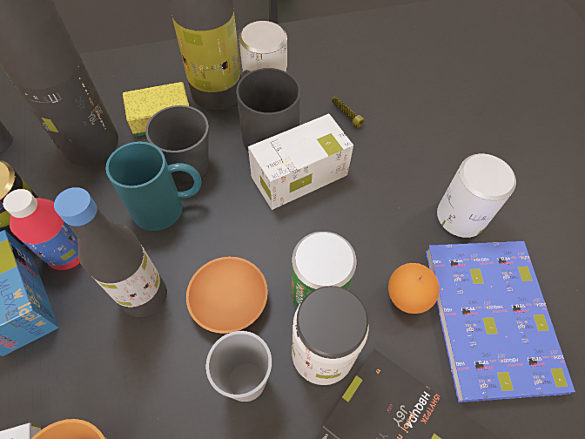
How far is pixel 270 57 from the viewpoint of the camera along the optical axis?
0.698 m

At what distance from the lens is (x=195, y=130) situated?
0.686 meters

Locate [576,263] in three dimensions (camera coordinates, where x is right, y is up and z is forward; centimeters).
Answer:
(41.0, -6.4, 63.7)

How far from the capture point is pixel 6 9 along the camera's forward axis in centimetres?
49.9

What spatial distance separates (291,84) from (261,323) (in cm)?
34.9

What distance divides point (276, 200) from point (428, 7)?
1.872ft

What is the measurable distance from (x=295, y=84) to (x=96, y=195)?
33.6 cm

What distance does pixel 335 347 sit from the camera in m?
0.436

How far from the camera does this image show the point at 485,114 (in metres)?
0.777

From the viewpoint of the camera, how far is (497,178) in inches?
22.66

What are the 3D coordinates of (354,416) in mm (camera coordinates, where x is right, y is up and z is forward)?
(73, -229, 527)

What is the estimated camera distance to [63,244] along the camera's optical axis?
584mm

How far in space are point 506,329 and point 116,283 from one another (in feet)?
1.551

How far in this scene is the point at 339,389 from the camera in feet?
1.807

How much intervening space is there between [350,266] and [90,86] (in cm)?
42.9

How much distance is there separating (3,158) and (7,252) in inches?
8.97

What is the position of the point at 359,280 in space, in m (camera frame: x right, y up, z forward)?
(0.092, -0.083, 0.622)

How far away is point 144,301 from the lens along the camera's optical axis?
558mm
